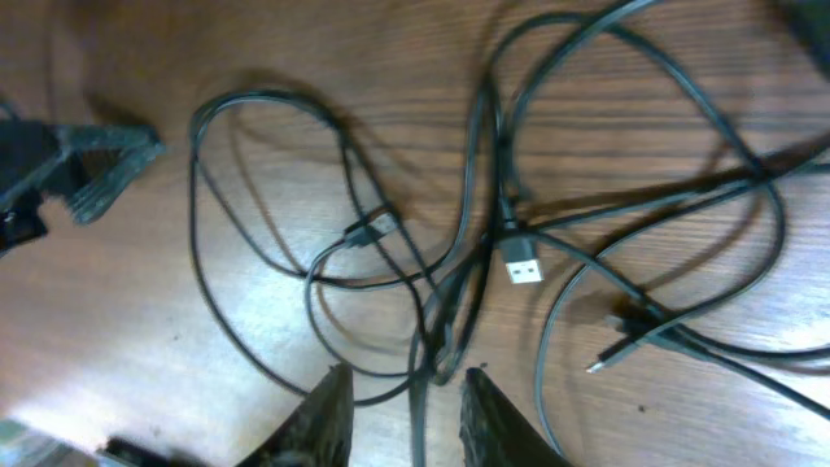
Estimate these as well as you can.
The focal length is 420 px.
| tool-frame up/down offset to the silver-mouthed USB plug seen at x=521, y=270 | Down: 2.4 centimetres |
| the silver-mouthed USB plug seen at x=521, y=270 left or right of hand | Right |
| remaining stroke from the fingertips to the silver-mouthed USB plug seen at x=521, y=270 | 9.6 centimetres |
